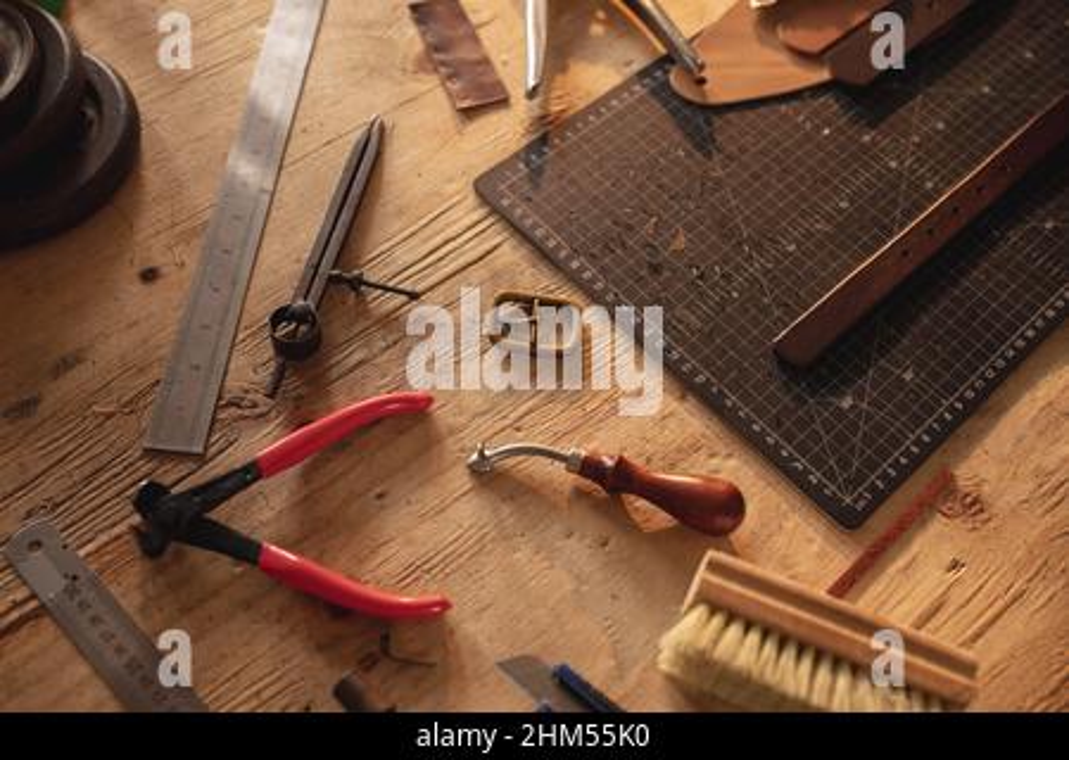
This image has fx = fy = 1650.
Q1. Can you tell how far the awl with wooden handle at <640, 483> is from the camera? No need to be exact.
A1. ~93 centimeters

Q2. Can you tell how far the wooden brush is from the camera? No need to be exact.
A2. ~88 centimeters

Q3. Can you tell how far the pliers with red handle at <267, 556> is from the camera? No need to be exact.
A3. ~89 centimeters

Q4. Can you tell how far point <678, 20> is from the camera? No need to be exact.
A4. ~113 centimeters

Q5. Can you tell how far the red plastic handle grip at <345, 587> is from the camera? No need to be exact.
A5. ~89 centimeters

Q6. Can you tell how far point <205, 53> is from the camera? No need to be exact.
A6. ~110 centimeters

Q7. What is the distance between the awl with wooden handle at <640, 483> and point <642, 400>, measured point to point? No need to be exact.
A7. ~7 centimeters

